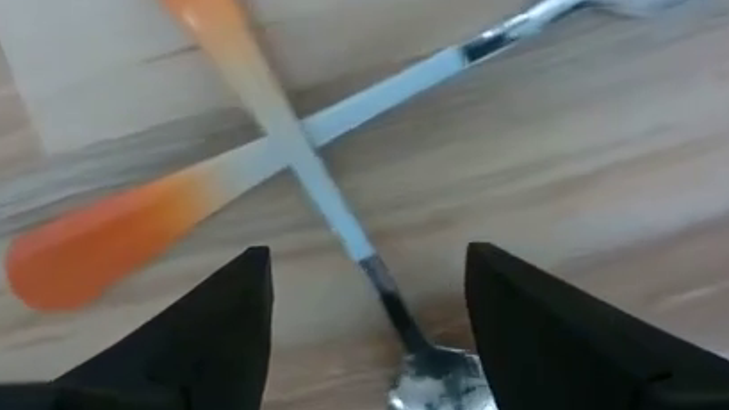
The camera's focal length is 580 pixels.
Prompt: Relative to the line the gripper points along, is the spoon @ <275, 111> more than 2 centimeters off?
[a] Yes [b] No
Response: [a]

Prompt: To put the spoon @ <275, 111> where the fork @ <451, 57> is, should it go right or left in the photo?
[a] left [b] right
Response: [b]

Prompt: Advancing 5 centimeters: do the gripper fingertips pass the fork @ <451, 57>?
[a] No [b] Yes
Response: [b]

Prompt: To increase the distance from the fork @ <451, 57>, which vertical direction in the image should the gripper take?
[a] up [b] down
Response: [b]

